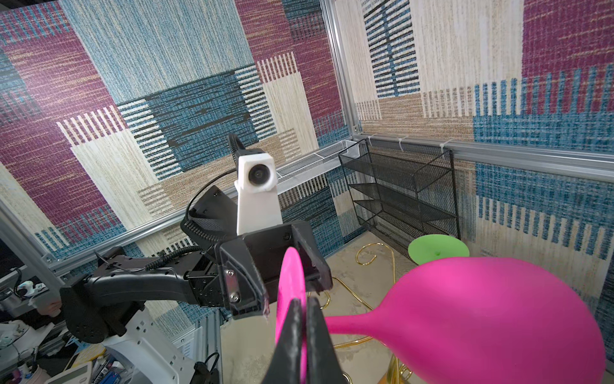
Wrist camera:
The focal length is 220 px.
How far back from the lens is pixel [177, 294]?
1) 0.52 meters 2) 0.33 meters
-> 2
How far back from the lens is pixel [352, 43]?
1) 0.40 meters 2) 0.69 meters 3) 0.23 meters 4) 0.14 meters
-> 2
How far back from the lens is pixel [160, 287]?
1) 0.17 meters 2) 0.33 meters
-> 2
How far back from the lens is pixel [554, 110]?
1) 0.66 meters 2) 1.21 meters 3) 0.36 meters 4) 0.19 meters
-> 3
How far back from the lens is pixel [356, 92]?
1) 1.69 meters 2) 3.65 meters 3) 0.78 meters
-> 3
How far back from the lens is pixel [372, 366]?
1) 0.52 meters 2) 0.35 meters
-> 1
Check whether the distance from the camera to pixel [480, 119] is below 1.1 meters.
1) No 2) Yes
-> 2
